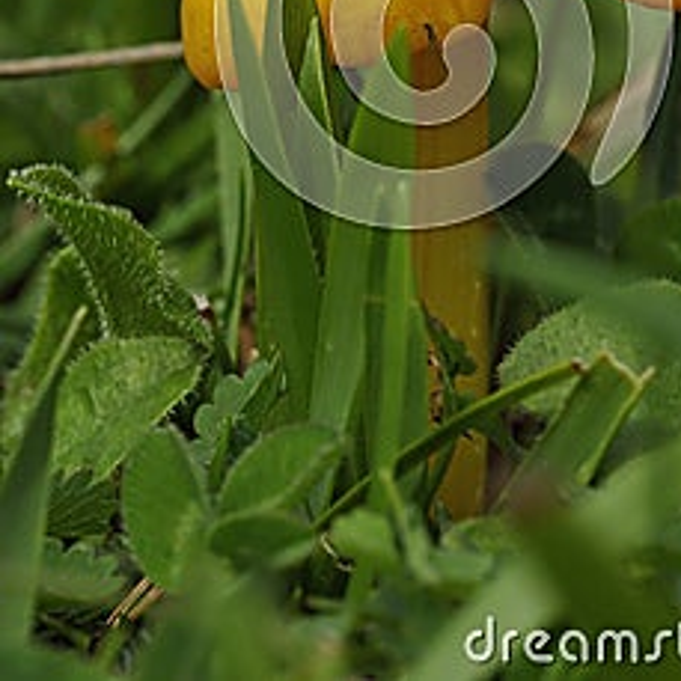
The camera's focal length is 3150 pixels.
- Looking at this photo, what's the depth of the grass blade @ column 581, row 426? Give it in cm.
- Approx. 21.5 centimeters
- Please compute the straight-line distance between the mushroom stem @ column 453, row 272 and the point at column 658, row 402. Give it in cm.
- Approx. 2.5 centimeters
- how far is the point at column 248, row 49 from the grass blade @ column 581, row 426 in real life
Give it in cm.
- Approx. 3.5 centimeters
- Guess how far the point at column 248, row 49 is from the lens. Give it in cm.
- Approx. 22.3 centimeters
